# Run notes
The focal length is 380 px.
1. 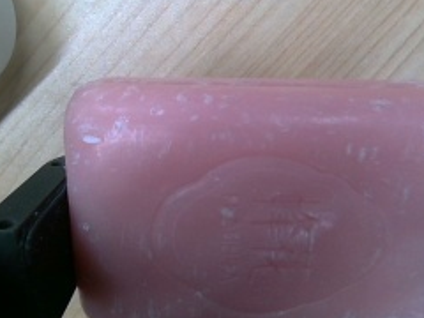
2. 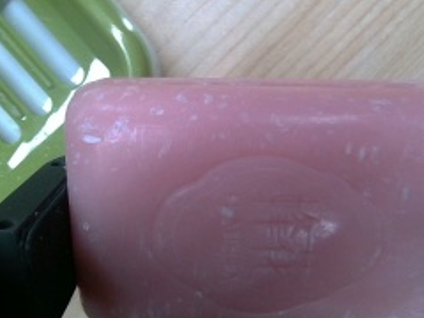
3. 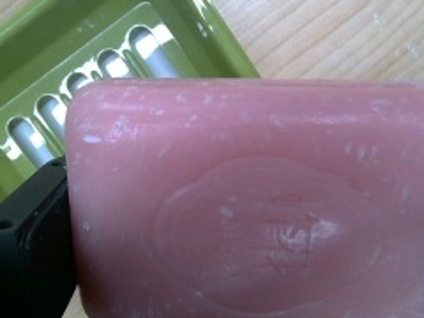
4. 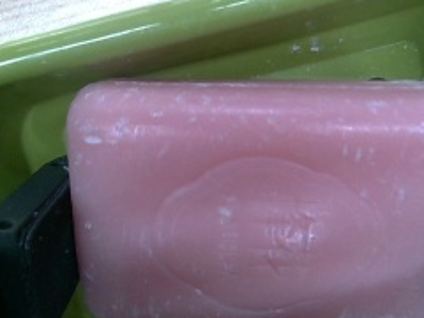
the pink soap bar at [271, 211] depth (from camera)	66mm.
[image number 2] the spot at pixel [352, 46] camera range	152mm.
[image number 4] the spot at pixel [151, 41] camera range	72mm.
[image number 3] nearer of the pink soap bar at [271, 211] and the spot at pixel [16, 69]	The pink soap bar at [271, 211].
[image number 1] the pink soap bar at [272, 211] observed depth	66mm.
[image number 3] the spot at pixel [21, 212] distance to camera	69mm.
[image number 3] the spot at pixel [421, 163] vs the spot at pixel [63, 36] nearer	The spot at pixel [421, 163].
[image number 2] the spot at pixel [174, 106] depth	64mm.
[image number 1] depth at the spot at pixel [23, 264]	65mm.
